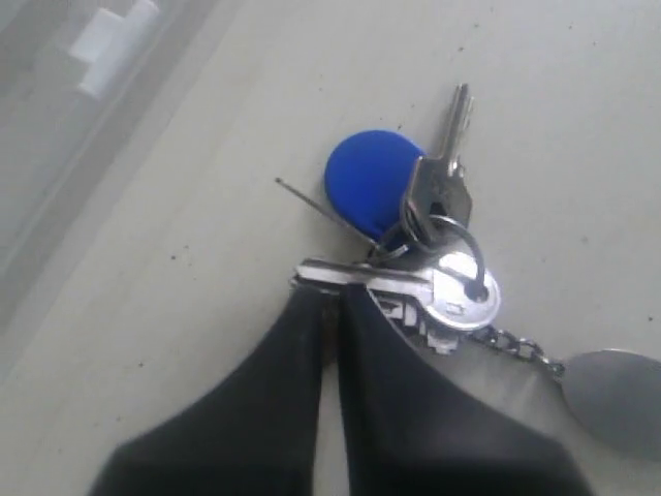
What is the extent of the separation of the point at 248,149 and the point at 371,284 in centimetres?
6.6

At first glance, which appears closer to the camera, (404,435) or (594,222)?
(404,435)

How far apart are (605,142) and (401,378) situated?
11.1cm

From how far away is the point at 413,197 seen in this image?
12.8cm

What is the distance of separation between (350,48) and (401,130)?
36 millimetres

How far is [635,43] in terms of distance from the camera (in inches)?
6.42

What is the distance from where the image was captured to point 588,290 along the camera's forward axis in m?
0.14

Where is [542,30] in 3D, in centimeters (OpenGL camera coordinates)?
(7.0, 6.4, -16.8)

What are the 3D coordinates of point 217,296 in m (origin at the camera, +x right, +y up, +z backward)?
(-0.033, -0.021, -0.150)

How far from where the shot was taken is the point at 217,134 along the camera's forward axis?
0.17 metres

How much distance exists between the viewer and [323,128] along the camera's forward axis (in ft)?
0.54

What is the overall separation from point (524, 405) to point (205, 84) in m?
0.14

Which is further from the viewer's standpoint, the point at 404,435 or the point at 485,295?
the point at 485,295

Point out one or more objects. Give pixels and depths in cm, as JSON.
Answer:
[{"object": "keys", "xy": [434, 259], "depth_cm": 12.9}, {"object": "desk", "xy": [187, 352], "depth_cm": 14.5}]

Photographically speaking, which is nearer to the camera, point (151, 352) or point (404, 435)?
point (404, 435)

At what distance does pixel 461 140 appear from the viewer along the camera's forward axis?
155 mm

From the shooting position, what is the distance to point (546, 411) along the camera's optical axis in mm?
130

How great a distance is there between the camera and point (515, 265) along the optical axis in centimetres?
14.2
